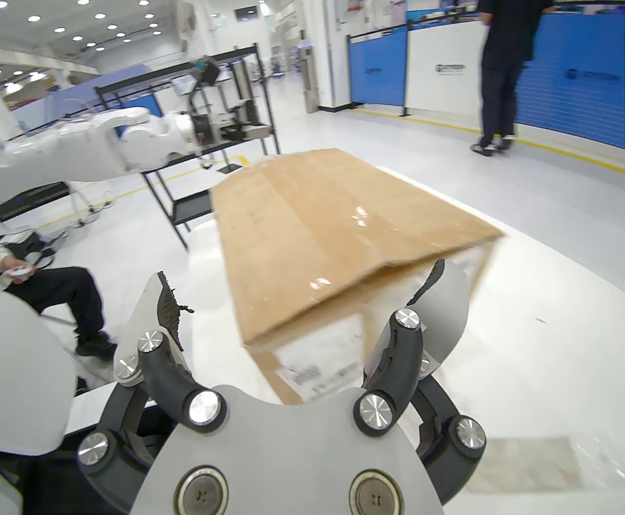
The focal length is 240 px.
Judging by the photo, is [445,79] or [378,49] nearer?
[445,79]

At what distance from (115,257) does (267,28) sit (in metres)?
4.96

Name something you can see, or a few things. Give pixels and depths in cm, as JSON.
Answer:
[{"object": "box", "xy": [313, 228], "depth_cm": 23.6}]

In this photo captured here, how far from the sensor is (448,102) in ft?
8.48

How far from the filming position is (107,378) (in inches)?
44.54

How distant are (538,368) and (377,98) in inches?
174.62

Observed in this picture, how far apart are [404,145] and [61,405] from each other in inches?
114.81

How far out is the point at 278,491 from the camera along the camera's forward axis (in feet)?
0.15

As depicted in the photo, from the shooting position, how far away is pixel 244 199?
0.33 meters

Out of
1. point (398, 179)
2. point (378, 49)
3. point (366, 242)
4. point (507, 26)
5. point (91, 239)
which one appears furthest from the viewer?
point (378, 49)

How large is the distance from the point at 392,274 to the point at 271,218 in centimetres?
14.7

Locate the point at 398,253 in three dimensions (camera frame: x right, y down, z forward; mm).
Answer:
(84, 0, 186)

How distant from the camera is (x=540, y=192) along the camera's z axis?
1.40 m

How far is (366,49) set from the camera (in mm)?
3350

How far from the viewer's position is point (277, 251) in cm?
22.6

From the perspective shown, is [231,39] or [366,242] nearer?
[366,242]

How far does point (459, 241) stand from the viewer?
191 mm

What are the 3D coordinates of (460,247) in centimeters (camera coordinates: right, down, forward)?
(14.0, -0.5, 18.9)
